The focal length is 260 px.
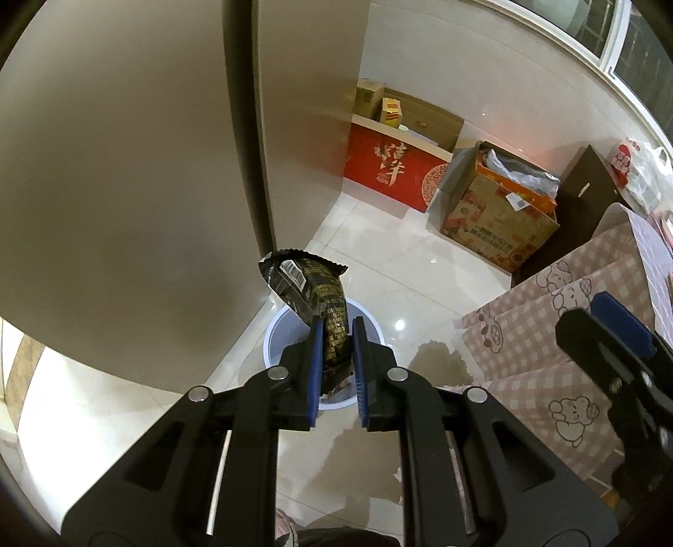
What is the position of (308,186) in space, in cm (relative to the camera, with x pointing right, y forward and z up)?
(-8.5, 72.2, 21.0)

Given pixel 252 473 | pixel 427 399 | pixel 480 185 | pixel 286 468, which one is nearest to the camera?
pixel 252 473

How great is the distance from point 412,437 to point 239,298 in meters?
0.650

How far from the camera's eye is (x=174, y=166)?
0.273 m

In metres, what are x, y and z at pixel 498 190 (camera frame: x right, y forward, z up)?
(0.563, 0.776, 0.248)

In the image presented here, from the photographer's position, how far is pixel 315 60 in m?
0.410

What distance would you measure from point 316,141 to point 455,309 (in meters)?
0.728

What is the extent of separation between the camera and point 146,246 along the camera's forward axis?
0.286 meters

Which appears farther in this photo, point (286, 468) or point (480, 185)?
point (480, 185)

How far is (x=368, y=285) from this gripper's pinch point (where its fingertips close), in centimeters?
76.8

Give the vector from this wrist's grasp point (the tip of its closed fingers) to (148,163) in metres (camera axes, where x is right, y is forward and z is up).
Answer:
(-0.225, 0.101, 0.149)

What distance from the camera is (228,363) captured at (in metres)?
0.685

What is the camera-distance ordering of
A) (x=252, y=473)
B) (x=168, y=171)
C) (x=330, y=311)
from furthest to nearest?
(x=168, y=171) → (x=330, y=311) → (x=252, y=473)

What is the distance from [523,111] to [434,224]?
2.136 ft

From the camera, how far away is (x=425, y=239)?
3.387 feet

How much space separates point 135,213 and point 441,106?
1119 millimetres

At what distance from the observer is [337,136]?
29.43 inches

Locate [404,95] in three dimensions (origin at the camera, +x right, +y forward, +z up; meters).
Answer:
(0.282, 0.931, 0.707)

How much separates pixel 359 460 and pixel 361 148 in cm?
110.4

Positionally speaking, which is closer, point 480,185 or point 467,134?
point 480,185

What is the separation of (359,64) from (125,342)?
861mm

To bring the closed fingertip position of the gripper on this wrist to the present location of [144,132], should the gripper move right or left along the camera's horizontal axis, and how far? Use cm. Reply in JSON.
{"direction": "left", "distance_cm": 21.6}

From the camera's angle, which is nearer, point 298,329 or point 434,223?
point 298,329

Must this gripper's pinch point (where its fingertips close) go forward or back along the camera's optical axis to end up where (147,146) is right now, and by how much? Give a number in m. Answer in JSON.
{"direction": "forward", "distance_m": 0.087}

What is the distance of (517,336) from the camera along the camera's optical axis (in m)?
0.306

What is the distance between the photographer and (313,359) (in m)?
0.085

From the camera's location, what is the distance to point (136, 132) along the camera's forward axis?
7.58 inches
